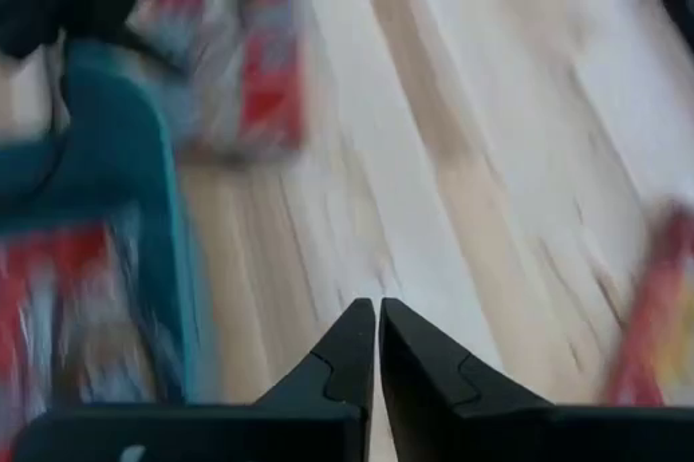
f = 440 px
Operator: Please report the left/right offset of the red popcorn bag seen at column 689, row 350 from the gripper. (Unit: cm)
Robot: 19.2 cm to the right
Operator: How far in front of the end effector tip, along its axis, is the red popcorn bag seen at column 689, row 350, in cm?
Robot: 11.7 cm
Operator: Teleop question: on the wrist feed, do I drive up or down to aim at the red popcorn bag seen at column 689, row 350?
Robot: down
